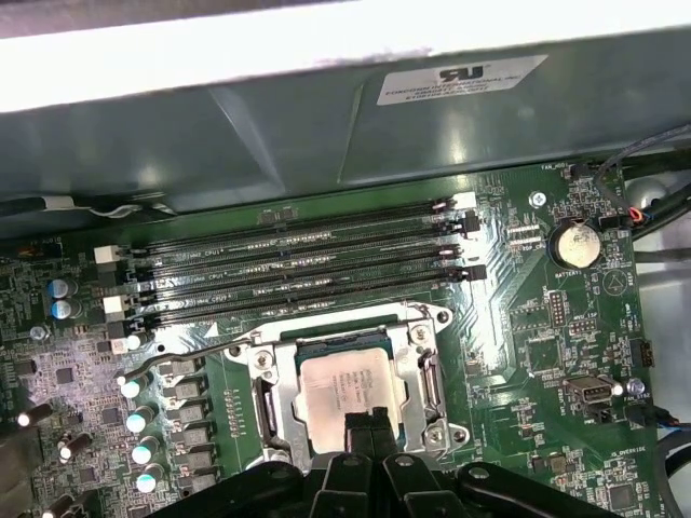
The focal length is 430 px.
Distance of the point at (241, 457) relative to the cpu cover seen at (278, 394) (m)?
Between the cpu cover seen at (278, 394) and the point at (241, 457), the distance is 0.035 meters.

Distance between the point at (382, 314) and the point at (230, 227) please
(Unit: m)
The vector from the point at (382, 314) to the point at (230, 227) has a length of 0.077 meters.

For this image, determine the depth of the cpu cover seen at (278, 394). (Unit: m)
The cpu cover seen at (278, 394) sits 0.185 meters from the camera.

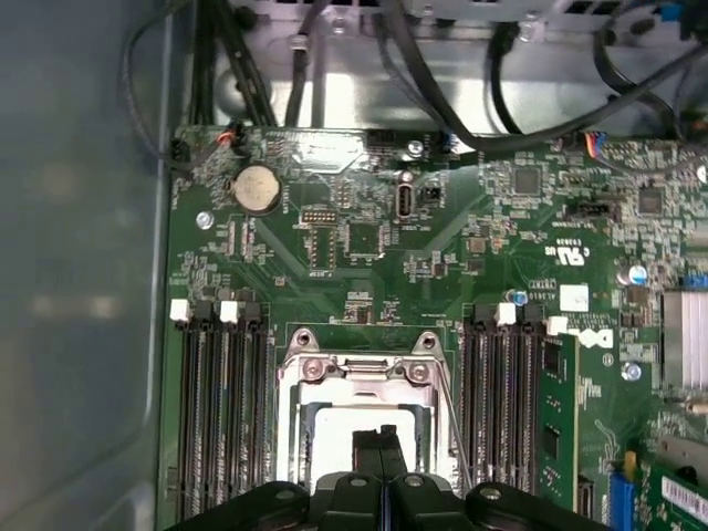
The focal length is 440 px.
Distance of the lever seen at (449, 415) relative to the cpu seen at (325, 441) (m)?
Between the cpu seen at (325, 441) and the lever seen at (449, 415), the distance is 0.055 meters.

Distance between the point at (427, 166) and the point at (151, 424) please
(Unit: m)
The vector from the point at (427, 166) to the point at (151, 424) has a length of 0.167 meters.

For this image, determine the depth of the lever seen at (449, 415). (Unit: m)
The lever seen at (449, 415) sits 0.194 meters from the camera.

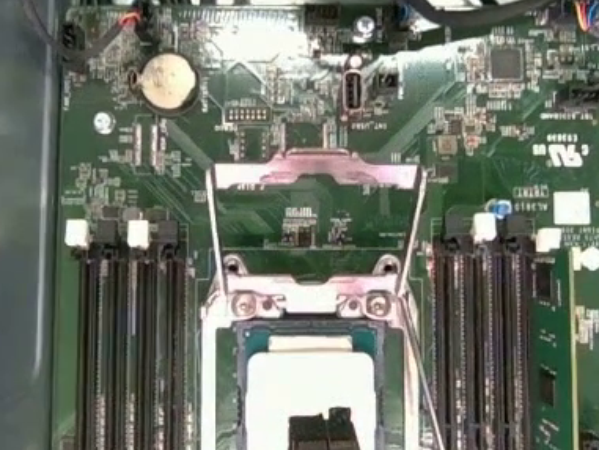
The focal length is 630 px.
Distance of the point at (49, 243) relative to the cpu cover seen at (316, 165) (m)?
Between the cpu cover seen at (316, 165) and the point at (49, 243), the distance is 0.098 meters.

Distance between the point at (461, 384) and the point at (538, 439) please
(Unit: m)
The vector from the point at (461, 384) to the point at (538, 439) has a length of 0.030 meters.

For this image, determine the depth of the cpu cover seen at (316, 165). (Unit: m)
The cpu cover seen at (316, 165) sits 0.223 meters from the camera.

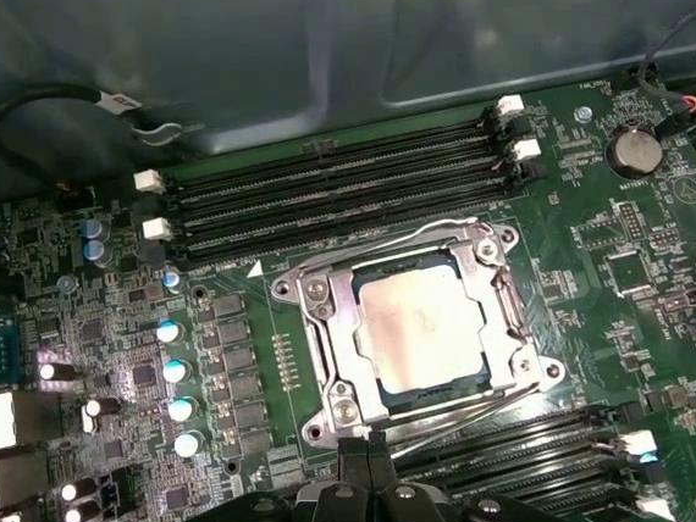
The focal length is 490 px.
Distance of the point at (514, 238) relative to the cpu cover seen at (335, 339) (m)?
Between the cpu cover seen at (335, 339) and the point at (514, 238), the distance is 0.085 meters.

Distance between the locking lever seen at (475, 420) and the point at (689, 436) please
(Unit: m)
The vector from the locking lever seen at (475, 420) to the point at (689, 436) has a length of 0.083 meters.

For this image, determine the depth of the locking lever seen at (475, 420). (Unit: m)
The locking lever seen at (475, 420) sits 0.180 meters from the camera.

